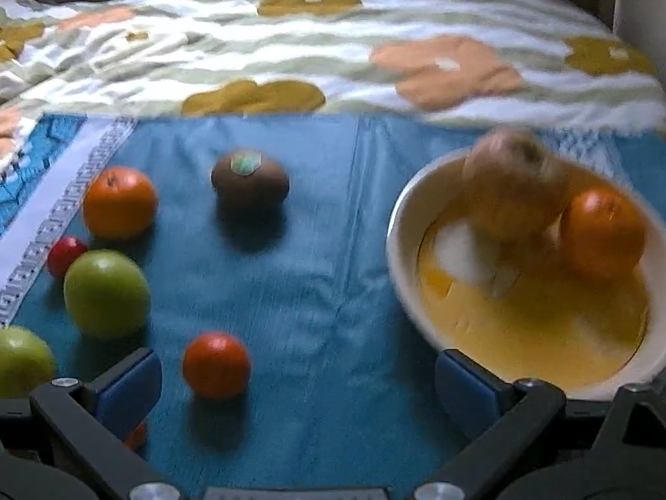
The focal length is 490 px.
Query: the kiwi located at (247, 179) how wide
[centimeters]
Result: That'd be about 6 centimeters.
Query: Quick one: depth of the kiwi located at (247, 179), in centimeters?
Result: 33 centimeters.
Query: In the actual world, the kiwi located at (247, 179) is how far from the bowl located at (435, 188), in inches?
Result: About 5 inches apart.
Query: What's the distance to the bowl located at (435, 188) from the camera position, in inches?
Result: 13 inches.
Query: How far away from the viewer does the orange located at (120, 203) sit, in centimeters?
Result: The depth is 33 centimeters.
